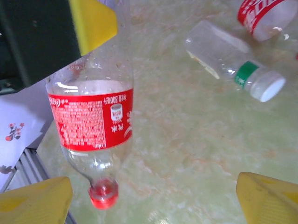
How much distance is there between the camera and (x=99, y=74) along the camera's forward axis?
0.436ft

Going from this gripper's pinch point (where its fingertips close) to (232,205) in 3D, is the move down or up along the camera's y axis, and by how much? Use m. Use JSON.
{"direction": "down", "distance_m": 0.090}

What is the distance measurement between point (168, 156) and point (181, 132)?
0.157ft

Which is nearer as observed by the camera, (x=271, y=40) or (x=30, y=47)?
(x=30, y=47)

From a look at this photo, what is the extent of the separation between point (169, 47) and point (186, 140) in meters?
0.212

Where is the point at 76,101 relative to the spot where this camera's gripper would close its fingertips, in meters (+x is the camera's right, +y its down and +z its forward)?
(-0.055, -0.045, 0.038)

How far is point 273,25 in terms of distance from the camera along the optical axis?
251 millimetres

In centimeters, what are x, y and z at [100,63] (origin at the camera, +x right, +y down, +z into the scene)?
(-3.7, -3.6, 13.3)

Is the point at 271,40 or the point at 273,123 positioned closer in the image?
the point at 273,123

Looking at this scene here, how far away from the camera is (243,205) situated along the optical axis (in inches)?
3.45

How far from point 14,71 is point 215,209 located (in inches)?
10.88

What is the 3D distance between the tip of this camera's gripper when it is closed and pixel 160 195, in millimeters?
235

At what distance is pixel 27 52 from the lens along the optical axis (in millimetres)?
91

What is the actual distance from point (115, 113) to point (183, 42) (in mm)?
297

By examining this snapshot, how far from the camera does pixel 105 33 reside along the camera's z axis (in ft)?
0.387

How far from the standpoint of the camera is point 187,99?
13.16 inches

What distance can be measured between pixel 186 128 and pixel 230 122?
0.073m

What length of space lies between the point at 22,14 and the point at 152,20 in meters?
0.431

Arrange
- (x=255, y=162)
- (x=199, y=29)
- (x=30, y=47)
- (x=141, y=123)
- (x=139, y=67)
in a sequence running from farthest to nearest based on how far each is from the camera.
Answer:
1. (x=139, y=67)
2. (x=141, y=123)
3. (x=199, y=29)
4. (x=255, y=162)
5. (x=30, y=47)

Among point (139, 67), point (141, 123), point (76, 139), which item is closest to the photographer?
point (76, 139)

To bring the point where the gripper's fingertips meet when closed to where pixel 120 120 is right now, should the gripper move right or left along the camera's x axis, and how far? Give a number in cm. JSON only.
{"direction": "left", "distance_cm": 2.6}

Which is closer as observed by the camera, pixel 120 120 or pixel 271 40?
pixel 120 120

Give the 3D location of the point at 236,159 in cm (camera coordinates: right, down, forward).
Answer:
(12.4, 6.8, 25.8)

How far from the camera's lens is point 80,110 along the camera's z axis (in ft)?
0.438

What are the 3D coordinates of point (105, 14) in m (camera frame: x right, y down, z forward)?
(-0.028, -0.062, 0.114)

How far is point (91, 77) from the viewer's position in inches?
5.16

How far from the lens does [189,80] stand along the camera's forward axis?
345mm
